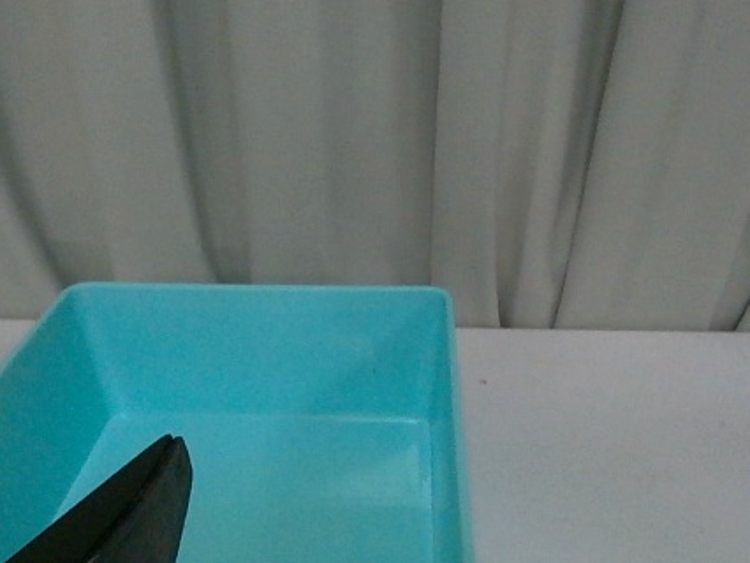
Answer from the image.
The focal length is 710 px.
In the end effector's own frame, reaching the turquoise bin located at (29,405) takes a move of 21.7 cm to the left, 18.2 cm down and 23.2 cm forward.
